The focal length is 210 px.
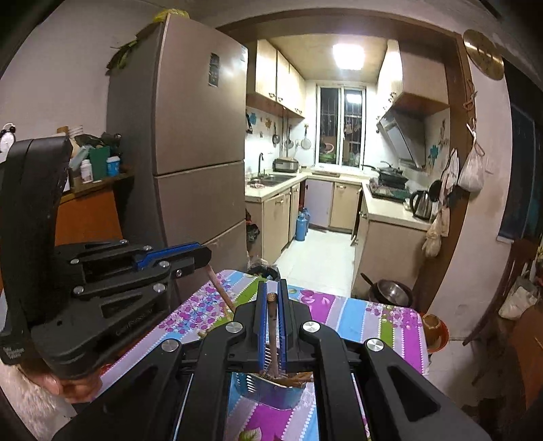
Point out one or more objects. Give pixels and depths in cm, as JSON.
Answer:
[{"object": "metal pot", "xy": [390, 292], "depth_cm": 132.9}, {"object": "tall fridge", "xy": [197, 136], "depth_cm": 76.8}]

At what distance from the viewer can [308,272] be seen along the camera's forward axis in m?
2.075

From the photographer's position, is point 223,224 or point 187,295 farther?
point 223,224

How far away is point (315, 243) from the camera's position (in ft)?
8.844

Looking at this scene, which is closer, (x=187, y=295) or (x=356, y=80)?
(x=187, y=295)

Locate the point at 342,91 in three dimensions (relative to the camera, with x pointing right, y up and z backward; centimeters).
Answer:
(114.3, 222.1, -263.0)

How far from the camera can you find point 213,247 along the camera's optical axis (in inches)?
40.45

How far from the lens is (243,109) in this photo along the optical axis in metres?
0.998

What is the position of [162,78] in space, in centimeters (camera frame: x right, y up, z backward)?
(-39.0, 55.2, -52.5)

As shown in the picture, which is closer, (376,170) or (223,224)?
(223,224)

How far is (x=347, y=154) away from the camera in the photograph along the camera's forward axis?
121.36 inches

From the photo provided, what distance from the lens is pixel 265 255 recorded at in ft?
6.221

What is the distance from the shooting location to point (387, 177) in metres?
1.732

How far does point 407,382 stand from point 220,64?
3.640ft

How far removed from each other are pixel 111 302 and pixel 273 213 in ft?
5.958

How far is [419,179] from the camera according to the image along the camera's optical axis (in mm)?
1613

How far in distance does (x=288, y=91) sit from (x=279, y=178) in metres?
1.104

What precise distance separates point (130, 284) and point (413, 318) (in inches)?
30.17
